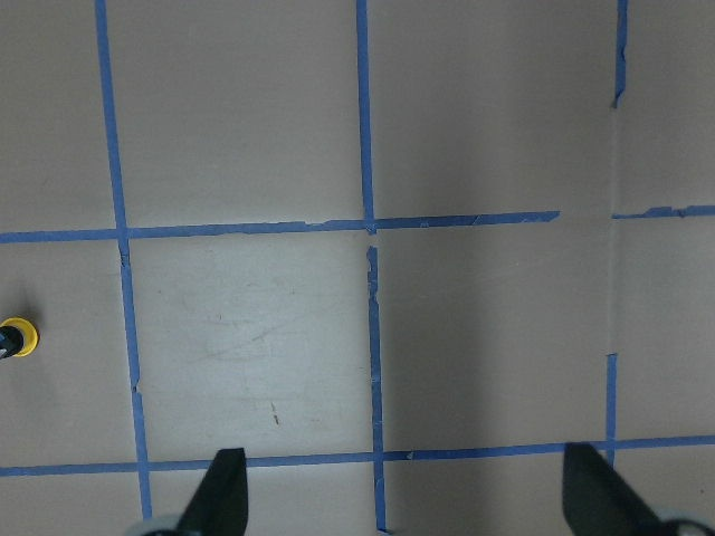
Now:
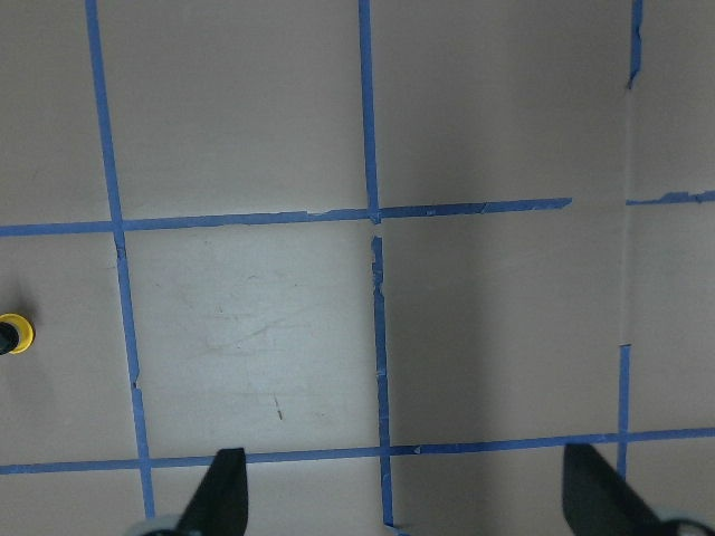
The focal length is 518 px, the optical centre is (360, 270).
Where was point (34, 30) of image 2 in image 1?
[46, 46]
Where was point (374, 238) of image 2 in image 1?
[370, 248]
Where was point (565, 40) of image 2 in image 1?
[553, 61]
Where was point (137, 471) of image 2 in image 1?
[136, 474]
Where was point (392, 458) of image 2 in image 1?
[385, 463]
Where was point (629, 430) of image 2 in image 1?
[616, 438]
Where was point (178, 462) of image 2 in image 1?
[176, 466]
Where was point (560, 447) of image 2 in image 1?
[551, 452]
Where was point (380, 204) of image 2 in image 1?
[375, 216]
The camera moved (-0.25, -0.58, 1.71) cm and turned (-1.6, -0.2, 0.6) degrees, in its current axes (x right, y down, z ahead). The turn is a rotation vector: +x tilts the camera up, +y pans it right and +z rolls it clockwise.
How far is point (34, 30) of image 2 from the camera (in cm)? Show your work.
Same point in image 1: (46, 46)
Lens distortion: small
With the camera's turn undone = (46, 46) rotated by (1.6, 0.2, -0.6) degrees = (42, 32)
Disparity in x = 42 - 34 = 8 px, too small to triangulate
Depth: about 45.5 cm
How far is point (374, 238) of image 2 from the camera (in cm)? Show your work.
Same point in image 1: (370, 248)
Lens distortion: small
With the camera's turn undone = (370, 248) rotated by (1.6, 0.2, -0.6) degrees = (372, 233)
Disparity in y = 233 - 238 = -5 px, too small to triangulate
Depth: about 49.1 cm
